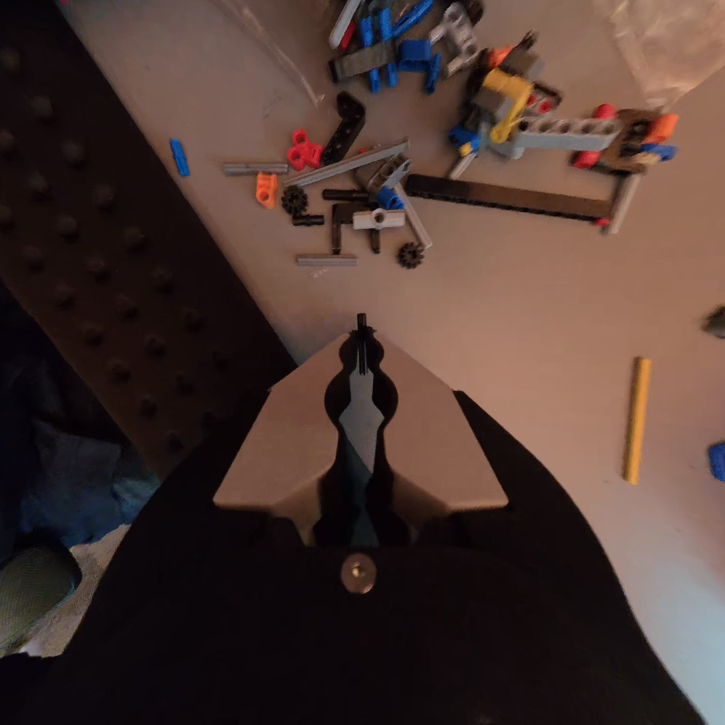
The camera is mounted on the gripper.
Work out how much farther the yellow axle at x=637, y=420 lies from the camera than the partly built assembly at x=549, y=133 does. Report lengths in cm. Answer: 3.8
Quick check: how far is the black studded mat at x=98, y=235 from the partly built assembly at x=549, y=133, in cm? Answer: 20.7
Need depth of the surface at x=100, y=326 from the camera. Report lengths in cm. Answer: 15.1
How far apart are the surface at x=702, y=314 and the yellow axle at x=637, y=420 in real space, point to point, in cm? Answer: 6.4
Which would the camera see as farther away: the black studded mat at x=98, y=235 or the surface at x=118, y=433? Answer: surface at x=118, y=433
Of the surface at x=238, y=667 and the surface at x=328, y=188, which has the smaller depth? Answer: surface at x=238, y=667
